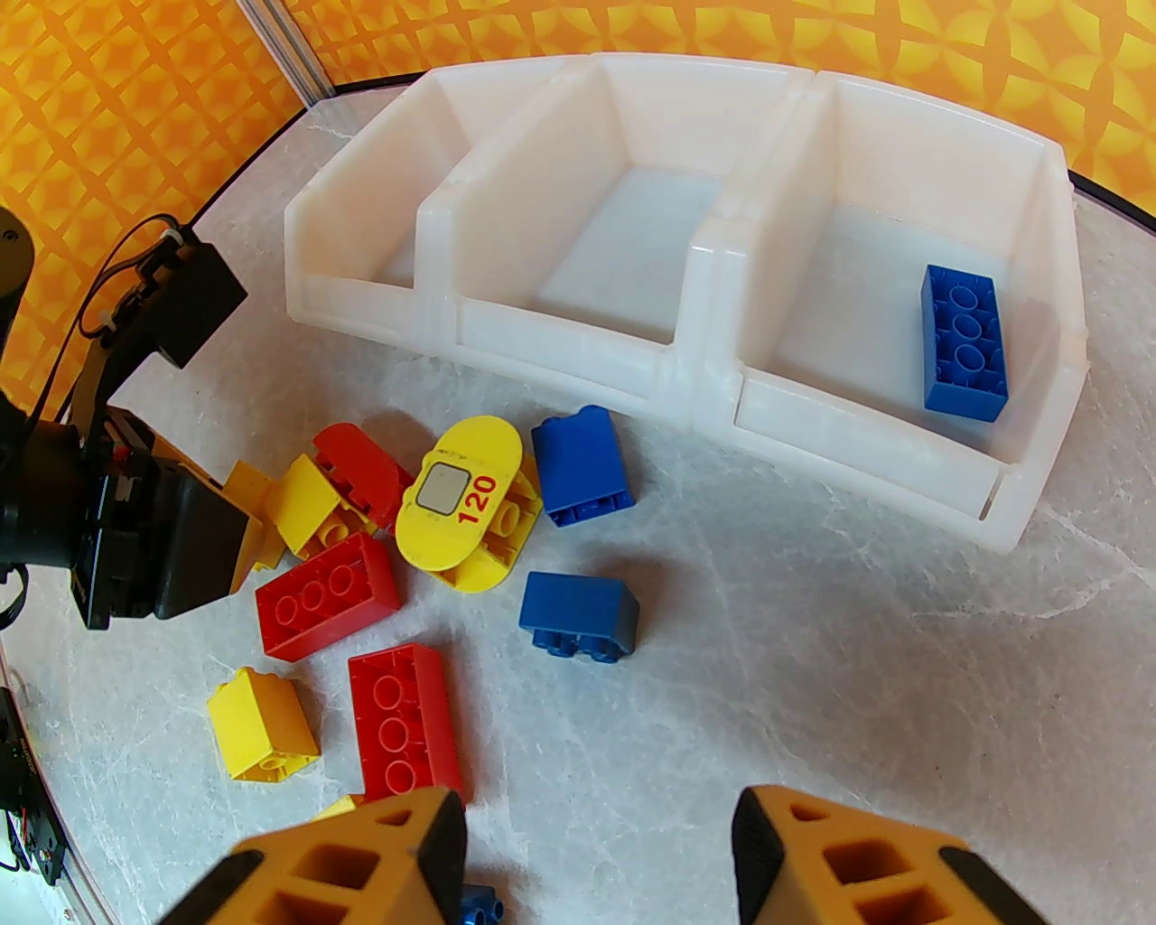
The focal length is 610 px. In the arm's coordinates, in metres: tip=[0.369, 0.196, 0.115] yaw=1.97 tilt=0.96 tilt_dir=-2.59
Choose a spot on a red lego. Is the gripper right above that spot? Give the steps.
Red lego: at (339, 593)
Going straight down, the gripper lands at: (662, 786)
Offset right in the picture ~ -0.121 m
Offset up in the picture ~ 0.071 m
Picture right, in the arm's axes = (cos(yaw), sin(yaw)) = (cos(1.97), sin(1.97)) = (-0.389, 0.921)
Picture up, in the arm's axes = (-sin(yaw), cos(yaw)) = (-0.921, -0.389)
Move = offset right * picture right + offset up * picture up = -0.121 * (-0.389, 0.921) + 0.071 * (-0.921, -0.389) = (-0.018, -0.139) m
New position = tip + move = (0.369, 0.196) + (-0.018, -0.139) = (0.351, 0.057) m
Length of the move = sqrt((-0.018)**2 + (-0.139)**2) = 0.140 m
Lined up (within 0.02 m)? 0.140 >= 0.02, so no
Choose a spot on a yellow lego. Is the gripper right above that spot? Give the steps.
Yellow lego: at (266, 743)
Going straight down, the gripper lands at: (662, 786)
Offset right in the picture ~ -0.149 m
Offset up in the picture ~ 0.007 m
Picture right, in the arm's axes = (cos(yaw), sin(yaw)) = (cos(1.97), sin(1.97)) = (-0.389, 0.921)
Picture up, in the arm's axes = (-sin(yaw), cos(yaw)) = (-0.921, -0.389)
Move = offset right * picture right + offset up * picture up = -0.149 * (-0.389, 0.921) + 0.007 * (-0.921, -0.389) = (0.052, -0.140) m
New position = tip + move = (0.369, 0.196) + (0.052, -0.140) = (0.421, 0.056) m
Length of the move = sqrt(0.052**2 + (-0.140)**2) = 0.149 m
Lined up (within 0.02 m)? 0.149 >= 0.02, so no
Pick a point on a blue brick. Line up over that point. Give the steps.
Blue brick: at (964, 374)
Going straight down, the gripper lands at: (662, 786)
Offset right in the picture ~ 0.128 m
Offset up in the picture ~ 0.129 m
Picture right, in the arm's axes = (cos(yaw), sin(yaw)) = (cos(1.97), sin(1.97)) = (-0.389, 0.921)
Picture up, in the arm's axes = (-sin(yaw), cos(yaw)) = (-0.921, -0.389)
Move = offset right * picture right + offset up * picture up = 0.128 * (-0.389, 0.921) + 0.129 * (-0.921, -0.389) = (-0.169, 0.068) m
New position = tip + move = (0.369, 0.196) + (-0.169, 0.068) = (0.200, 0.264) m
Length of the move = sqrt((-0.169)**2 + 0.068**2) = 0.182 m
Already lined up (within 0.02 m)? 0.182 >= 0.02, so no
